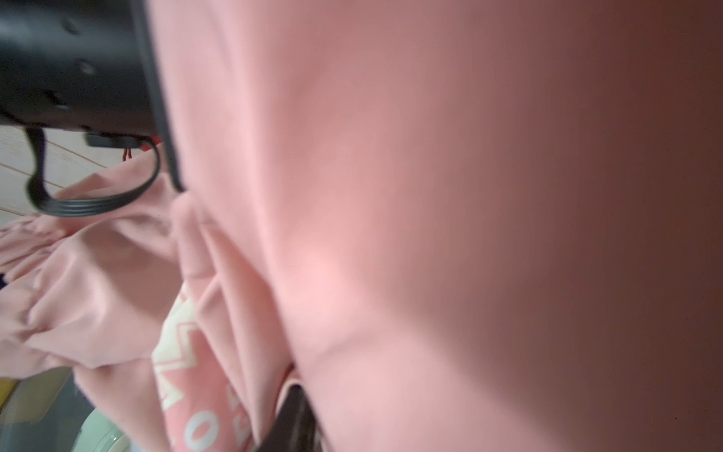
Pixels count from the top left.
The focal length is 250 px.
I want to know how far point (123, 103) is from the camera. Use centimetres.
7.6 cm
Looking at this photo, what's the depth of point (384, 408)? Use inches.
2.5 in
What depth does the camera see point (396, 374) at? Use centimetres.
6.3 cm
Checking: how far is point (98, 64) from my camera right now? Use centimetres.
6.8 cm
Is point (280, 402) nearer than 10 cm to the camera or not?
yes
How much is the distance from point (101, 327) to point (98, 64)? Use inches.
3.8 in
